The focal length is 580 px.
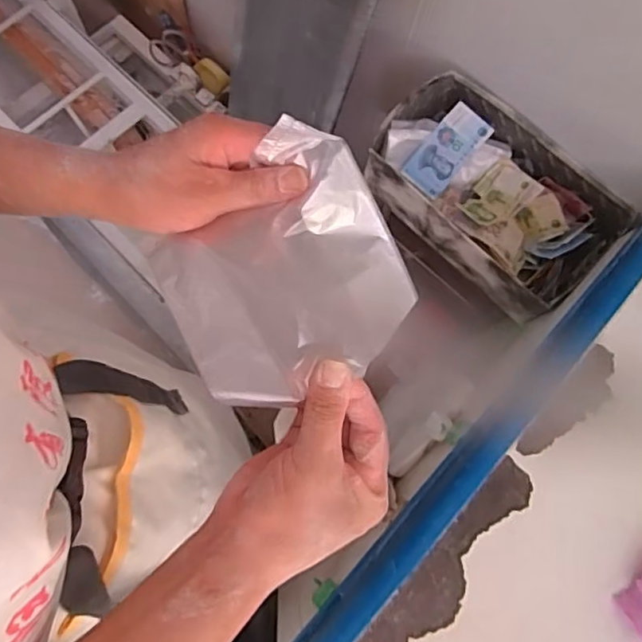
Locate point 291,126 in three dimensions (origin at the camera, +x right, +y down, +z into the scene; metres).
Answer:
(-0.019, -0.120, 0.344)

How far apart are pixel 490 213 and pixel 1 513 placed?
2.560 feet

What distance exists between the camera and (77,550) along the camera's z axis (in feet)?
1.39

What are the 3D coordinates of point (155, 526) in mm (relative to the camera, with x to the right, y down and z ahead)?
(-145, 176, 517)

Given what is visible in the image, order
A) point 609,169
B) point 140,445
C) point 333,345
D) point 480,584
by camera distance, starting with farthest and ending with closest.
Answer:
point 609,169, point 480,584, point 140,445, point 333,345

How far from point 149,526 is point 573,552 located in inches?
16.08

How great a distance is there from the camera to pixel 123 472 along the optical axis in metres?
0.47

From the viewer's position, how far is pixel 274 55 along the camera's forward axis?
1.11m

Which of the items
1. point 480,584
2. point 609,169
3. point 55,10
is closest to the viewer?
point 480,584

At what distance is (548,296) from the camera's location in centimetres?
83.8

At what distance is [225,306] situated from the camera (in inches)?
15.06

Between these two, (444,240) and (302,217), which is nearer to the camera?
(302,217)

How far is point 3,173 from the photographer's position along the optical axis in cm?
35.9

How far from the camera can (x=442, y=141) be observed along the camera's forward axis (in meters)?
0.89

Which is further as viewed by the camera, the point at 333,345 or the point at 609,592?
the point at 609,592

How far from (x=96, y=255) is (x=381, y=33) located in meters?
0.97

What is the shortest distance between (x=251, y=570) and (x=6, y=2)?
1512 mm

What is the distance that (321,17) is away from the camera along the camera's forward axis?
0.89 meters

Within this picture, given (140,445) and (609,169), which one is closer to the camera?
(140,445)

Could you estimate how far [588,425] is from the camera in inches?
24.21

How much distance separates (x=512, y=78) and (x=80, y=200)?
2.384 feet

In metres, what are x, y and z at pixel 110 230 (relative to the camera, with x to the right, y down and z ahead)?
(-0.448, -0.193, 1.195)

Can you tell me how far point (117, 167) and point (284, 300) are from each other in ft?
0.45
